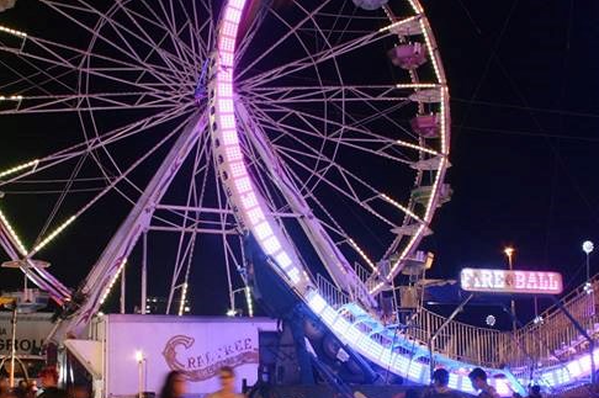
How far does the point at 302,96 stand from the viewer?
79.4 feet

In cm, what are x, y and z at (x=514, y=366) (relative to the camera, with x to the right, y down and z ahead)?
(457, 358, 2168)

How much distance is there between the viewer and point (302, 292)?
18.4m

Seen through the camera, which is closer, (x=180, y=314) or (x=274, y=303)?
(x=274, y=303)

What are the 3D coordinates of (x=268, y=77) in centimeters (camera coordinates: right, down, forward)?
(-74, -284, 2341)

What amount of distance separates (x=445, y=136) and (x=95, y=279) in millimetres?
10364

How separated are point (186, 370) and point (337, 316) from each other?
12.9m

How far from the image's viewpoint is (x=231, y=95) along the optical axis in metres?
18.1

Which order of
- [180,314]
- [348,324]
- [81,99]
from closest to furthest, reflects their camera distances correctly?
[348,324]
[81,99]
[180,314]

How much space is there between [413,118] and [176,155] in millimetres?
6367

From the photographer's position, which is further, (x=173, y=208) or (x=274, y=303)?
(x=173, y=208)

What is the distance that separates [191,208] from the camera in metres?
25.3

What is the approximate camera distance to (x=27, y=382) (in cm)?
1571

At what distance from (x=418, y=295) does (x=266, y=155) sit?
460 centimetres

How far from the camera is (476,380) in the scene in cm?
1093

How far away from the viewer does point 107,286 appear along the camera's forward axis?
28261mm

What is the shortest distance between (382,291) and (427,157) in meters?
5.35

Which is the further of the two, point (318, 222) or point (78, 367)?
point (78, 367)

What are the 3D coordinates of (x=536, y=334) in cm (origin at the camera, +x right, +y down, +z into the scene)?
(521, 299, 2242)

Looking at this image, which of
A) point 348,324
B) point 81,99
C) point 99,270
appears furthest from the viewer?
point 99,270

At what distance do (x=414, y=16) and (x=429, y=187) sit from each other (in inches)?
178

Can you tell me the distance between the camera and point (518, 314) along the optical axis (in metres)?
53.9

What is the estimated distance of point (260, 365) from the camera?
72.6 ft
